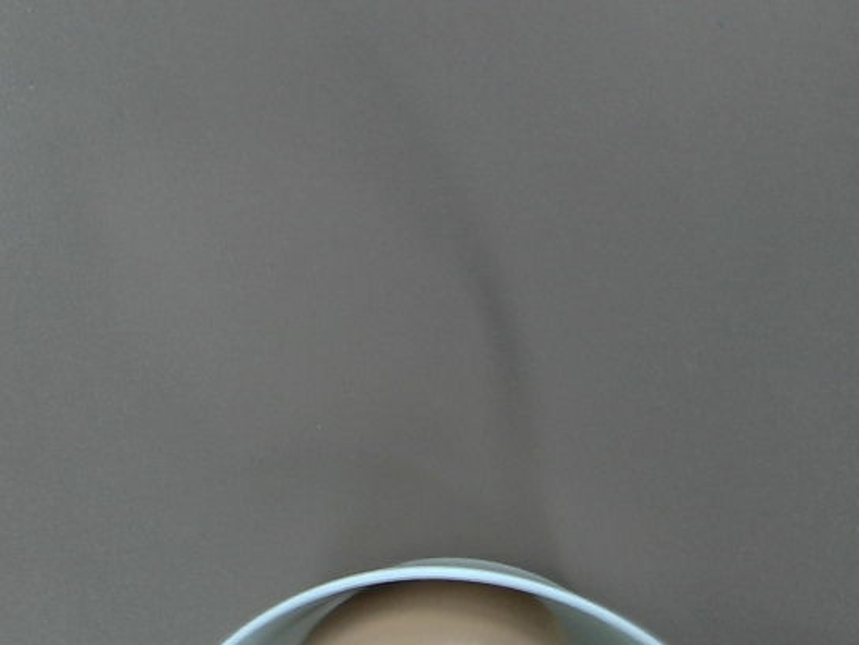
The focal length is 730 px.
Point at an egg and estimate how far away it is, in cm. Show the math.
Pixel: (414, 631)
Endpoints: (311, 631), (562, 631)
Apparent size = 562 − 311 = 251 px
Actual size ≈ 5.1 cm
Distance from the camera = focal length × actual size ÷ apparent size = 730 × 5.1 ÷ 251 = 14.8 cm
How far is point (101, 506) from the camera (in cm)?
18.3
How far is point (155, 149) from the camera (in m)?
0.183
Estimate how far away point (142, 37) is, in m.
0.183
